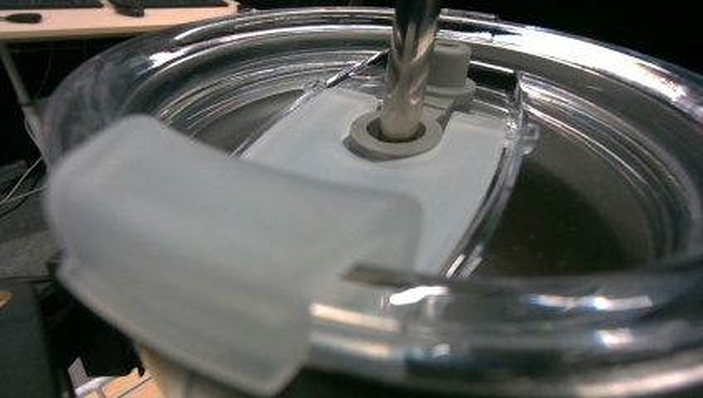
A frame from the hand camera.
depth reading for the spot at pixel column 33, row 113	1394 mm
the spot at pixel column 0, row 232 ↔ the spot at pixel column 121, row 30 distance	905 mm
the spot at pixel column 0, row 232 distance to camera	1346 mm
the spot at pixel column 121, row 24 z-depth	1171 mm
